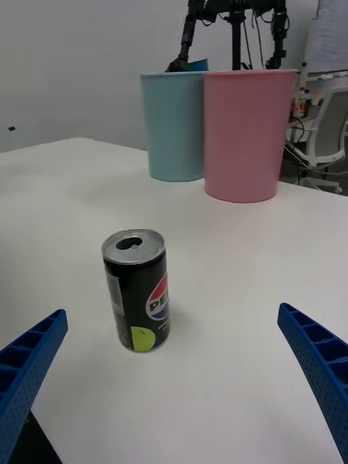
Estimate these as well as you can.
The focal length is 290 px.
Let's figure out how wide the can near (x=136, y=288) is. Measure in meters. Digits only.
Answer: 0.049
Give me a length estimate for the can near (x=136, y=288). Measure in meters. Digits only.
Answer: 0.114
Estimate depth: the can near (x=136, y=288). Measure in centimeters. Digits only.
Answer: 22.5
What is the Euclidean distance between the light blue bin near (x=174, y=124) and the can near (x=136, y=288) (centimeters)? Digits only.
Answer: 45.9
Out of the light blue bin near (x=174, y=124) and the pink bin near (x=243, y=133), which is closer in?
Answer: pink bin
